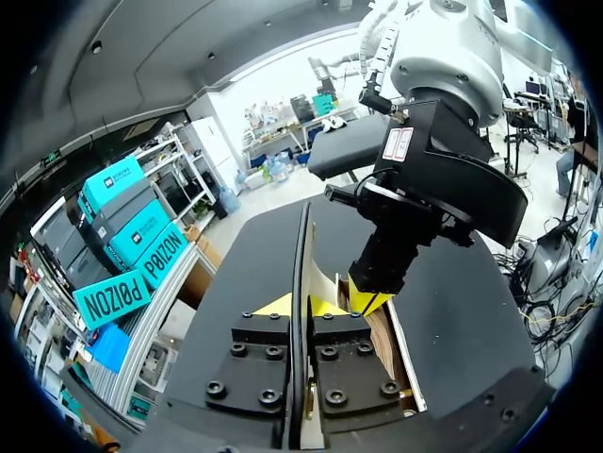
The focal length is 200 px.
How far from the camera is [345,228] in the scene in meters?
0.501

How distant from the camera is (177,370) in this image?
0.995 feet

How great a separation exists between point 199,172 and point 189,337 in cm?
386.4

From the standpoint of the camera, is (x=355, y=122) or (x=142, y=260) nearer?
(x=142, y=260)

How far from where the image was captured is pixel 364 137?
116.1cm

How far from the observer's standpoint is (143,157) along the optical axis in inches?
87.84

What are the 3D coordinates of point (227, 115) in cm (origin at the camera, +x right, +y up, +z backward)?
(-187.0, 276.6, -427.6)

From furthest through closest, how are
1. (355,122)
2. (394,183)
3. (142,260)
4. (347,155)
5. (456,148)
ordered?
1. (355,122)
2. (347,155)
3. (142,260)
4. (394,183)
5. (456,148)

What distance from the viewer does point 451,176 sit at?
0.069 meters

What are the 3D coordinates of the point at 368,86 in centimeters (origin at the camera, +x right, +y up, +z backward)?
(4.1, 8.5, -9.6)

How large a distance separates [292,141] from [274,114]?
2.970 feet

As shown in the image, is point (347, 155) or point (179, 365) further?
point (347, 155)

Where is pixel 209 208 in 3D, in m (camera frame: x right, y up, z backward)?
(-1.819, 0.331, -3.666)

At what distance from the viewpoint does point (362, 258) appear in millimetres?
154

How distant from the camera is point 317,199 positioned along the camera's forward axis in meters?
0.696

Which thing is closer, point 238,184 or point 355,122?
point 355,122

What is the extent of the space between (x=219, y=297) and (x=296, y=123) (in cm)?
457.9

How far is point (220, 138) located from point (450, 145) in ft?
15.851

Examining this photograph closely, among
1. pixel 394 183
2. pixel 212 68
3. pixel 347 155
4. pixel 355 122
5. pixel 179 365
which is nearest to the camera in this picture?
pixel 394 183

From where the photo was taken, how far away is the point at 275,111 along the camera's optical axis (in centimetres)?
439.2

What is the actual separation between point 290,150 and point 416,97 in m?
4.675

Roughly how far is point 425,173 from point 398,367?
0.248m

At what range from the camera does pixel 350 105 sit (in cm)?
369.8
